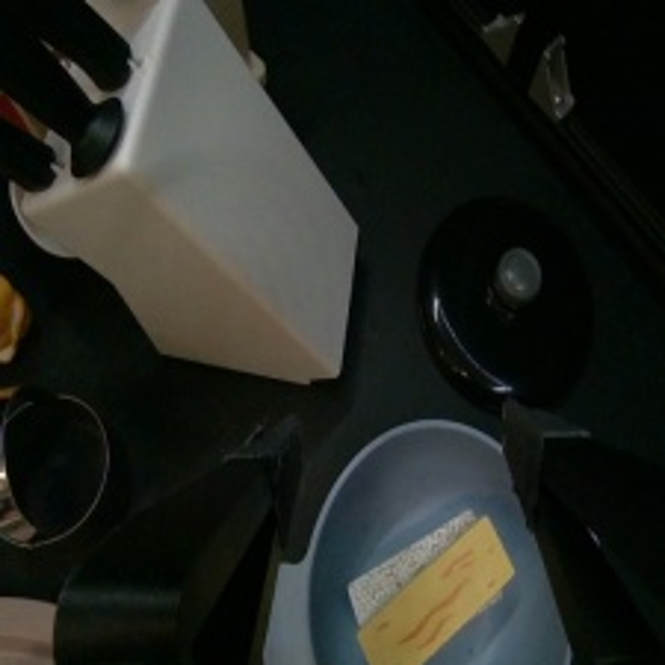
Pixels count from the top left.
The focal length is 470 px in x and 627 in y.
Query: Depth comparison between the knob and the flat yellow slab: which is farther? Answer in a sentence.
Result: When the knob and the flat yellow slab are compared by camera distance, the farther is the knob.
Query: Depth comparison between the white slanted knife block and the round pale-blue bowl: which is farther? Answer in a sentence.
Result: When the white slanted knife block and the round pale-blue bowl are compared by camera distance, the farther is the round pale-blue bowl.
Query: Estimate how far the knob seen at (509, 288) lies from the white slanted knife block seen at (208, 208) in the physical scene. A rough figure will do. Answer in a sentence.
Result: In the real scene, the white slanted knife block and the knob are separated by 173 mm, point to point.
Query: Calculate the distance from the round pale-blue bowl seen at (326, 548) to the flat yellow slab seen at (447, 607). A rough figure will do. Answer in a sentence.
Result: A straight line from the round pale-blue bowl to the flat yellow slab would be 60 mm long.
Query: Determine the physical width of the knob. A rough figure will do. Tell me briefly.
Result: The real width of the knob is roughly 26 mm.
